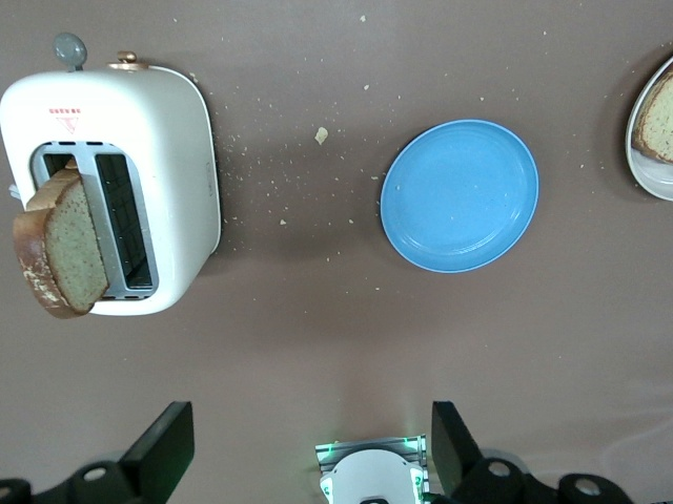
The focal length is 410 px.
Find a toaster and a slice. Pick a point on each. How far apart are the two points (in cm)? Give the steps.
Toaster: at (131, 121), depth ~ 32.3 cm
Slice: at (57, 249), depth ~ 30.5 cm
Gap across the image ~ 11.3 cm
Depth gap = 32.3 - 30.5 = 1.8 cm
Straight-line distance = sqrt(gap across the image**2 + depth gap**2) = sqrt(11.3**2 + 1.8**2) = 11.4 cm
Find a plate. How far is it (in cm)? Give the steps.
Position in the image: (459, 198)
Opposite edges: (401, 254), (517, 138)
Span in pixels = sqrt((517 - 401)**2 + (254 - 138)**2) = 164 px
Real span ~ 19.8 cm
Depth = focal length * real span / span in pixels = 410 * 19.8 / 164 = 49.5 cm
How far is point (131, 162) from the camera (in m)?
0.335
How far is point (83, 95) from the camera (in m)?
0.312
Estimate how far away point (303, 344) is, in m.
0.618
